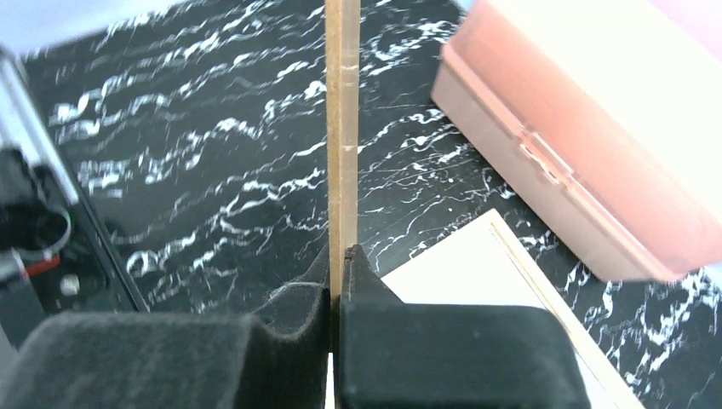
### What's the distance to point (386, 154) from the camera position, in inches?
22.4 in.

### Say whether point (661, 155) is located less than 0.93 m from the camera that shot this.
Yes.

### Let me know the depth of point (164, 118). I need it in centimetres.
53.7 cm.

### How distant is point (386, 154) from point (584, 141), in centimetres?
26.4 cm.

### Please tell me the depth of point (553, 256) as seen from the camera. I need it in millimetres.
551 mm.

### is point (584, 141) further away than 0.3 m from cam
Yes.

